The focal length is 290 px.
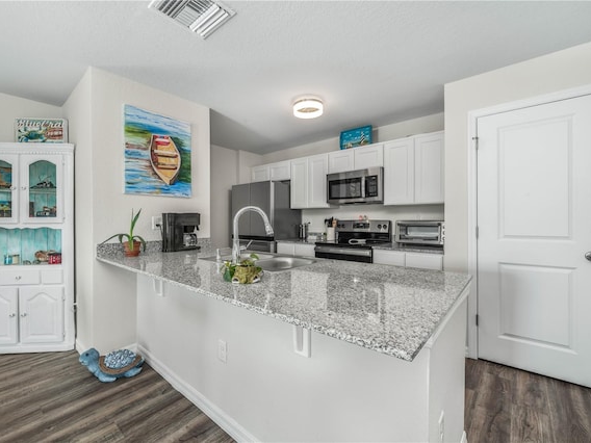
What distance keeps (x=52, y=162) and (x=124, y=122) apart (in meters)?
0.83

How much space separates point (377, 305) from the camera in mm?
967

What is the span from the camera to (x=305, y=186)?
4.14 metres

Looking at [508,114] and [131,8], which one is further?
[508,114]

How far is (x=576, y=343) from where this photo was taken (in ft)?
6.64

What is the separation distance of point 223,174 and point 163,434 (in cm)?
370

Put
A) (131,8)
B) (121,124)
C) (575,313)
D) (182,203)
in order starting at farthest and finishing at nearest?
(182,203) → (121,124) → (575,313) → (131,8)

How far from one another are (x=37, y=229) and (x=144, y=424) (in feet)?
7.21

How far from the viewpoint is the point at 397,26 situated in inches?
71.5

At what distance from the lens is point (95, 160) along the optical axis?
2.30 metres

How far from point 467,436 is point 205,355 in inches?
61.2

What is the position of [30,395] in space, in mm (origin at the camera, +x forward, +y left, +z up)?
(1907, 1765, -1161)

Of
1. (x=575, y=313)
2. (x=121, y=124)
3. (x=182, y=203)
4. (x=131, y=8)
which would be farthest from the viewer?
(x=182, y=203)

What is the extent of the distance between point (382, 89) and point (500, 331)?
2.33 metres

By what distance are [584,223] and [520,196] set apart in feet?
1.34

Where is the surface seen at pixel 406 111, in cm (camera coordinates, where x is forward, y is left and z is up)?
(320, -124, 123)

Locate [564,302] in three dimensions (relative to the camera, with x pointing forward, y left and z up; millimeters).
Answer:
(2075, -1962, -588)

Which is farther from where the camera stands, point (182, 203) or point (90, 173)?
point (182, 203)

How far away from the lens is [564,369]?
6.79ft

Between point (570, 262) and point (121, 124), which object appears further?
point (121, 124)

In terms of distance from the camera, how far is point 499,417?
1.70 meters

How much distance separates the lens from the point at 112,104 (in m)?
2.40

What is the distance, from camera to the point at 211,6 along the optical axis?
1641mm
